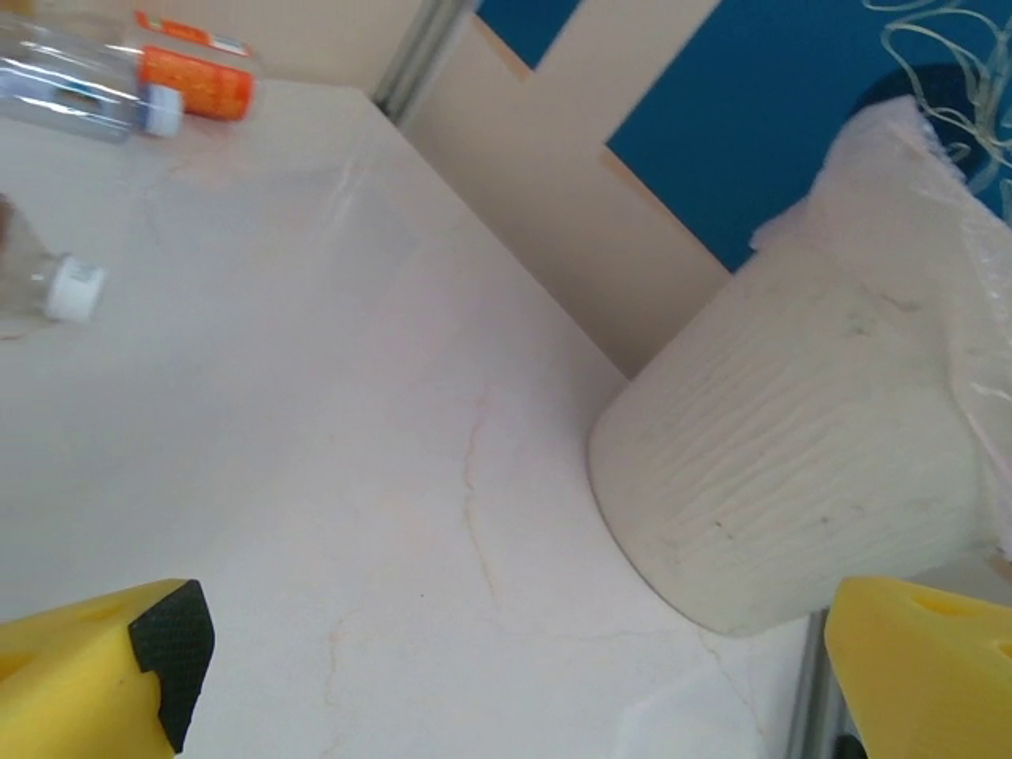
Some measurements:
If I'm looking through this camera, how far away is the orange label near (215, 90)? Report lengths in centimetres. 45.4 cm
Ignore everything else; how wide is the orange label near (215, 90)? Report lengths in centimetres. 3.9 cm
